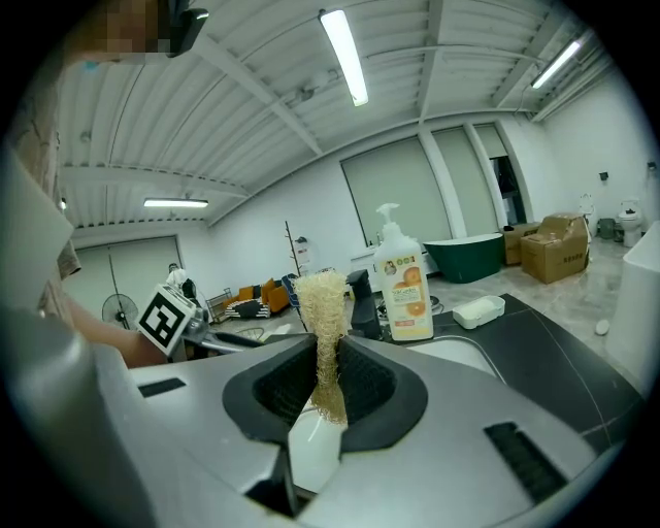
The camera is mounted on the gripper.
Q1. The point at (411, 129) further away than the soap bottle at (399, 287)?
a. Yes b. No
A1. a. Yes

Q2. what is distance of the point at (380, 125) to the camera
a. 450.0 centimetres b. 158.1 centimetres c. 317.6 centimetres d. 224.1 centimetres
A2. d. 224.1 centimetres

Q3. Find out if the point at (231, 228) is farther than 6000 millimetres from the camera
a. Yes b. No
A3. b. No

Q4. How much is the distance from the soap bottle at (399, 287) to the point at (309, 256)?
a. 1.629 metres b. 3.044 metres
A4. b. 3.044 metres

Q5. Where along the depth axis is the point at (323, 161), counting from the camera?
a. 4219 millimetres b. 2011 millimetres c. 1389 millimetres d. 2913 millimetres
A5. d. 2913 millimetres

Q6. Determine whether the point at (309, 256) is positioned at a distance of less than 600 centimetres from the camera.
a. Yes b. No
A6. a. Yes

